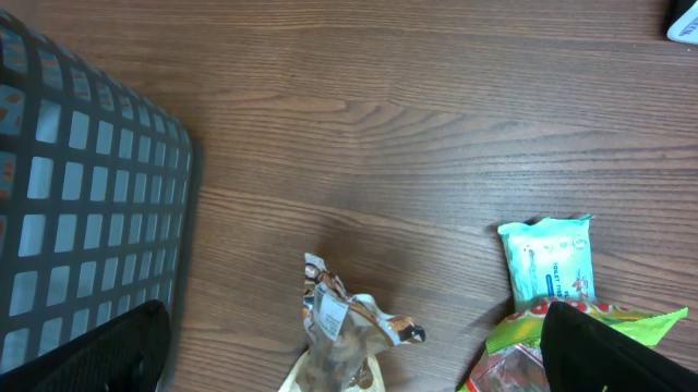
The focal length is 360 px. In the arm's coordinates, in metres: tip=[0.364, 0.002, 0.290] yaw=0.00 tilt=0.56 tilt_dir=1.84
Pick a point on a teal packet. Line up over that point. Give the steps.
Teal packet: pixel (546, 245)
Going straight down, the gripper lands at: (393, 251)
Offset right in the image: about 0.143 m
Offset up in the image: about 0.011 m
Image right, in the arm's axes = (cos(yaw), sin(yaw)) = (cos(0.00), sin(0.00)) = (1.000, 0.000)
Image up, in the arm's axes = (-sin(yaw), cos(yaw)) = (0.000, 1.000)
Move = offset right * image right + offset up * image up = 0.143 * (1.000, 0.000) + 0.011 * (0.000, 1.000) = (0.143, 0.011) m
Target = tip + move = (0.364, 0.002) + (0.143, 0.011) = (0.507, 0.013) m
Distance to move = sqrt(0.143^2 + 0.011^2) = 0.143 m
Lined up to begin with (within 0.02 m)? 0.143 >= 0.02, so no
